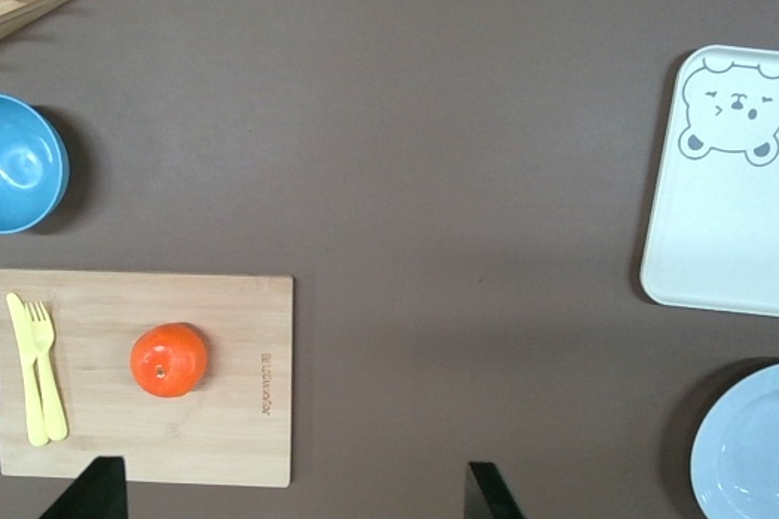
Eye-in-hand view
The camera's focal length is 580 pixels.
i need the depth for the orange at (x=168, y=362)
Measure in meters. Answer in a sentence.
Along the camera's viewing axis, the orange at (x=168, y=362) is 0.569m out.
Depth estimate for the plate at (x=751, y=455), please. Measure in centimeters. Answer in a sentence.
Relative to the camera, the plate at (x=751, y=455) sits at a depth of 63.7cm.
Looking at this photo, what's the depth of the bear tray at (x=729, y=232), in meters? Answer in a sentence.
Measured from the camera, the bear tray at (x=729, y=232) is 0.600m away.
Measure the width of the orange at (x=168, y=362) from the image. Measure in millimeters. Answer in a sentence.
A grasp on the orange at (x=168, y=362) requires a jaw opening of about 78mm.
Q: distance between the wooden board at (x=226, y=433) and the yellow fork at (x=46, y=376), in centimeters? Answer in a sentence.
The distance of the wooden board at (x=226, y=433) from the yellow fork at (x=46, y=376) is about 20.6cm.
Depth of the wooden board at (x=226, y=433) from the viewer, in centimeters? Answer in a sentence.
The z-distance from the camera to the wooden board at (x=226, y=433) is 64.1cm.
